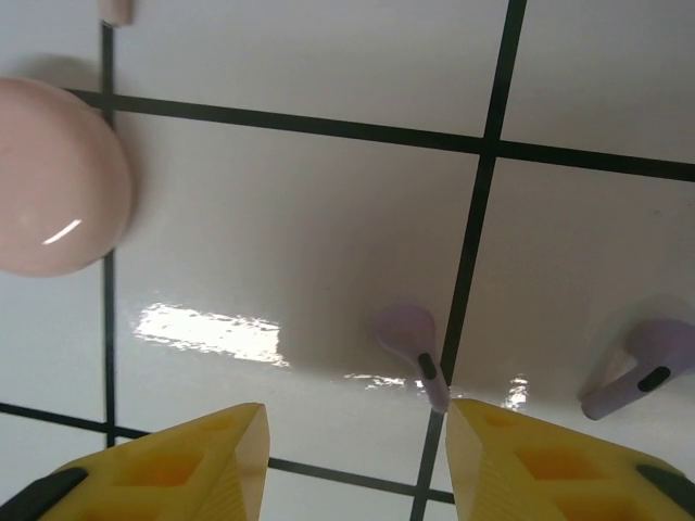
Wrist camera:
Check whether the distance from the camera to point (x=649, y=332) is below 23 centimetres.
Yep.
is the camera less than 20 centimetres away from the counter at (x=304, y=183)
Yep.
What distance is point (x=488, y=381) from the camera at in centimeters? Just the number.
11.7
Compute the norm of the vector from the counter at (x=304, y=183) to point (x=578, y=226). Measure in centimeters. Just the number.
6.9
